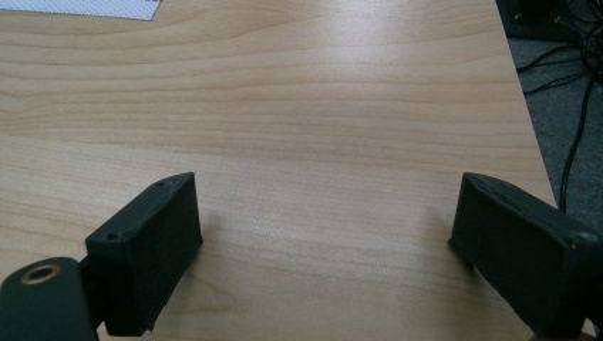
Tell me if point (148, 277) is beyond 8 centimetres from the camera. True or false?
False.
Which is further into the scene, point (111, 192) or point (413, 50)?
Point (413, 50).
In terms of distance to the camera, which is greater: point (286, 272) or point (592, 134)?
Point (592, 134).
What's the camera depth reading for point (54, 185)? A rough figure will do. Say it as you would aloud.
Eleven centimetres.
